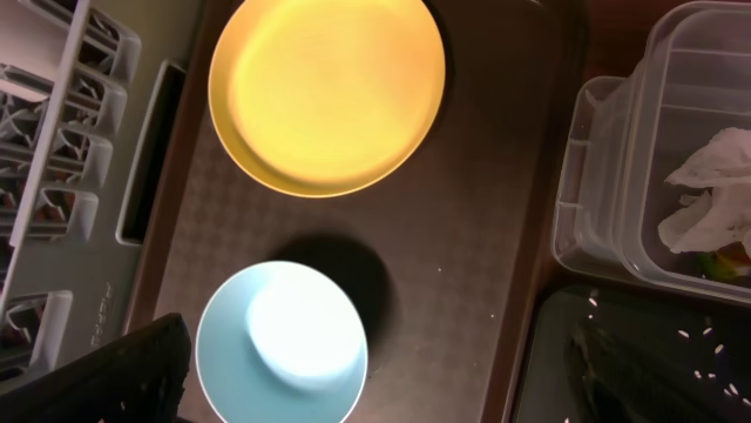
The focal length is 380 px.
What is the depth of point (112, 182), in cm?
27.6
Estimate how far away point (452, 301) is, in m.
0.274
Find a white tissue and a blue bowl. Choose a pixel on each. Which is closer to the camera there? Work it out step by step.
White tissue: pixel (708, 225), depth ≈ 22.3 cm
Blue bowl: pixel (251, 397), depth ≈ 26.5 cm
Compare the depths: 22.3 < 26.5
Answer: white tissue
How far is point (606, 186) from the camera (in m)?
0.213
